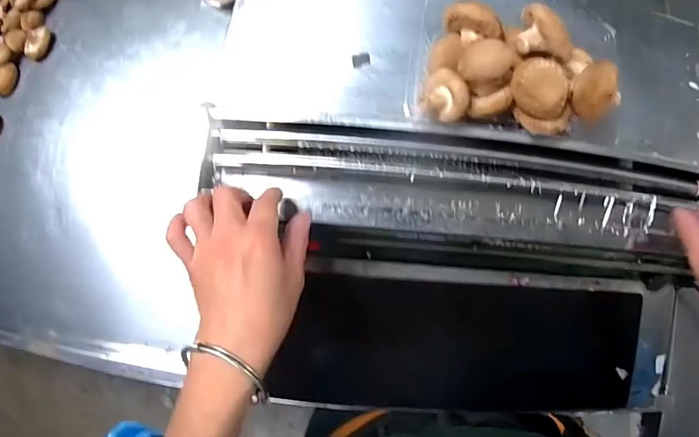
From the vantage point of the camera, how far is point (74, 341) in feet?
1.819

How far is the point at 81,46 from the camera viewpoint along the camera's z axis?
0.630 metres

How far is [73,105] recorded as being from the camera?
2.030 ft

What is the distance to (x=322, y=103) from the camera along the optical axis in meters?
0.400

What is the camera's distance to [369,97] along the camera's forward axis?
0.398 meters

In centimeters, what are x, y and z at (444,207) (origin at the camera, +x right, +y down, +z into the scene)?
(7.8, -0.9, 38.3)

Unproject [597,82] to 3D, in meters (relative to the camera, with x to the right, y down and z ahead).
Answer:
(0.185, -0.109, 0.314)

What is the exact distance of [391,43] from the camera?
1.328 ft

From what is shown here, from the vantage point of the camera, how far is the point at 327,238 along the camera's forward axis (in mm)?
418

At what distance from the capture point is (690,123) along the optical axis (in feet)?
3.313

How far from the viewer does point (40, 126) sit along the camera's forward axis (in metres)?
0.627
